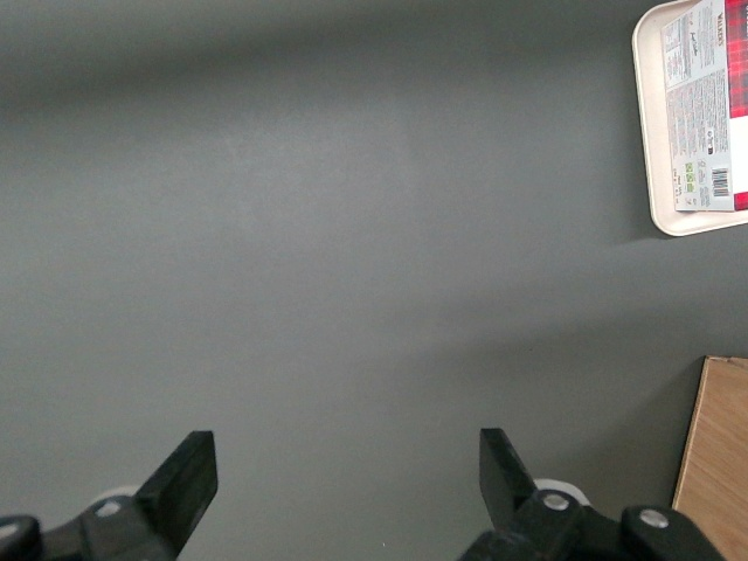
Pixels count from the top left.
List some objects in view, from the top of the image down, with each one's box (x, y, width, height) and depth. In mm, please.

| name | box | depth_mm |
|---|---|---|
| white tray | [632, 0, 116, 236] | 498 |
| white and red box | [662, 0, 86, 212] | 427 |

